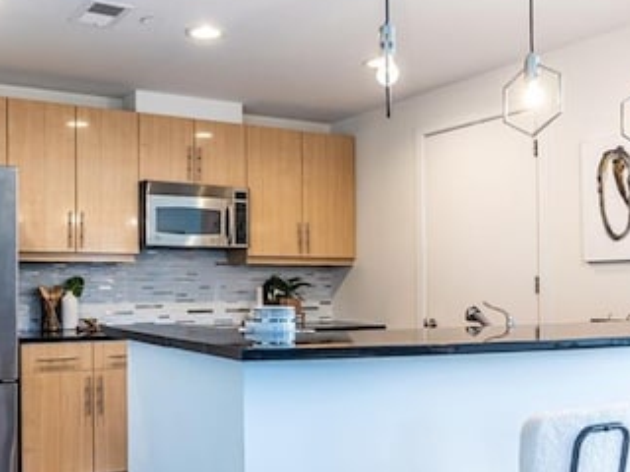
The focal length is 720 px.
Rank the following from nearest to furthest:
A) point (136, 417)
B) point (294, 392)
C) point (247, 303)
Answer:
point (294, 392)
point (136, 417)
point (247, 303)

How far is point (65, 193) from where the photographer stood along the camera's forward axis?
4.18m

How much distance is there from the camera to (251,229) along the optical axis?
4912mm

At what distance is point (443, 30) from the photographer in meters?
3.75

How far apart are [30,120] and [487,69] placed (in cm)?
266

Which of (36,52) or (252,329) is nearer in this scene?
(252,329)

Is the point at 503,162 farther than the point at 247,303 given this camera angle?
No

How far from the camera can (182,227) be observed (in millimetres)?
4575

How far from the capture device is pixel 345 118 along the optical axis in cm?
555

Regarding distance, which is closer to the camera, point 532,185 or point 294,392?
point 294,392

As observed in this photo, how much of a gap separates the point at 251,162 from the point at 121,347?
162 cm

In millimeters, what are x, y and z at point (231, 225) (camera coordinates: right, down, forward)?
(-562, -69, 4771)

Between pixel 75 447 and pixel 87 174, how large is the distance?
1.63 meters

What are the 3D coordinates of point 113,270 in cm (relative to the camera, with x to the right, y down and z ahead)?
(-134, 23, 465)

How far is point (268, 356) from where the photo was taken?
64.5 inches

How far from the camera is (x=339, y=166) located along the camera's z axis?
212 inches

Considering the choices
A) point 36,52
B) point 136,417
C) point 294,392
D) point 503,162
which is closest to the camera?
point 294,392

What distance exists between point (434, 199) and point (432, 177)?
0.46 feet

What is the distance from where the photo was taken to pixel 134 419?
2.31 meters

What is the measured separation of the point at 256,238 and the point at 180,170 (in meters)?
0.72

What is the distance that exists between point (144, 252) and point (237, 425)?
3.20 meters

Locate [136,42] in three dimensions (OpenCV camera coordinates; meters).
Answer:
(-0.92, -0.99, 3.69)

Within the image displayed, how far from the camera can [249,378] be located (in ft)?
5.72
